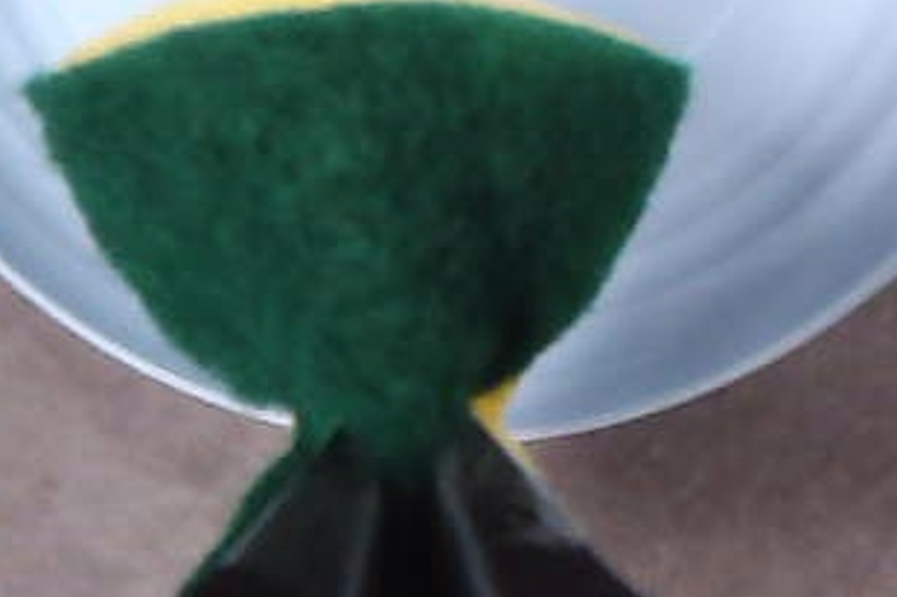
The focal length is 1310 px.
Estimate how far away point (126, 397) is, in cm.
24.3
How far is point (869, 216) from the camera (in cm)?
23.8
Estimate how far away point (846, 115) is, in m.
0.235
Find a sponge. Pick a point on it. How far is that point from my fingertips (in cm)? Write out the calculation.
Where the fingertips would meet: pixel (406, 450), depth: about 13.4 cm
Sponge: pixel (362, 199), depth: about 12.5 cm
Ahead = object depth - fingertip depth = 12.5 - 13.4 = -0.9 cm
Right of the fingertips: about -0.4 cm
Down from the fingertips: about -2.6 cm
Total distance = sqrt(ahead^2 + right^2 + down^2) = sqrt((-0.9)^2 + (-0.4)^2 + (-2.6)^2) = 2.8 cm
